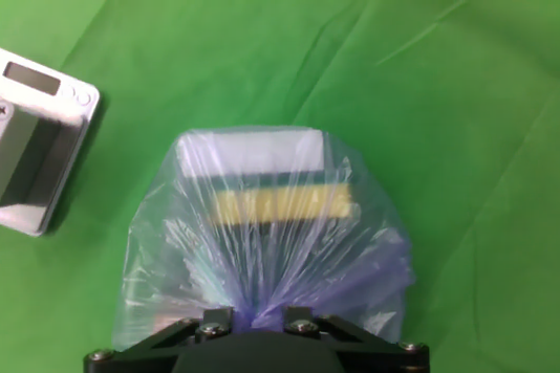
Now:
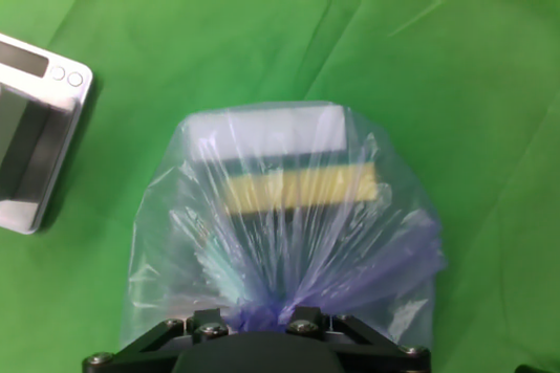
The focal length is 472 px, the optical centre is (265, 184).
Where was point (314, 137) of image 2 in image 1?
[293, 159]
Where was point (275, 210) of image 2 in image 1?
[250, 223]
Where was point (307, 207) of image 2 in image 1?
[283, 222]
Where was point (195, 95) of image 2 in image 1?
[192, 115]
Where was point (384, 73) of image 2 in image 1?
[367, 100]
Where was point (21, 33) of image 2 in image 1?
[37, 54]
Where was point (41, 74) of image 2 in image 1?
[53, 93]
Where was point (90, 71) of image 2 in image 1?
[98, 92]
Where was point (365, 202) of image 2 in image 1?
[337, 220]
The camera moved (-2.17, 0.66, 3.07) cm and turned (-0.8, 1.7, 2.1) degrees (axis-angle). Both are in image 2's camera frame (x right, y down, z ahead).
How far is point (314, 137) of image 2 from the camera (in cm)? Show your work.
Same point in image 1: (293, 159)
Lens distortion: small
With the camera's turn undone = (293, 159) rotated by (0.8, -1.7, -2.1) degrees = (278, 152)
Shift in x = 278 - 314 = -36 px
Pixels from centre = 278 - 265 = 13 px
Depth = (focal length * move right - pixels from centre * move ahead) / shift = (472 * (-2.17) - 13 * 3.07) / (-36) = (-1024.24 - 39.91) / (-36) = -1064.15 / (-36) = 29.6 cm
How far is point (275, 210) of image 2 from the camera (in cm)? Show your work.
Same point in image 1: (250, 223)
Lens distortion: small
With the camera's turn undone = (250, 223) rotated by (0.8, -1.7, -2.1) degrees = (237, 217)
Shift in x = 237 - 275 = -38 px
Pixels from centre = 237 - 265 = -28 px
Depth = (focal length * move right - pixels from centre * move ahead) / shift = (472 * (-2.17) - (-28) * 3.07) / (-38) = (-1024.24 - (-85.96)) / (-38) = -938.28 / (-38) = 24.7 cm
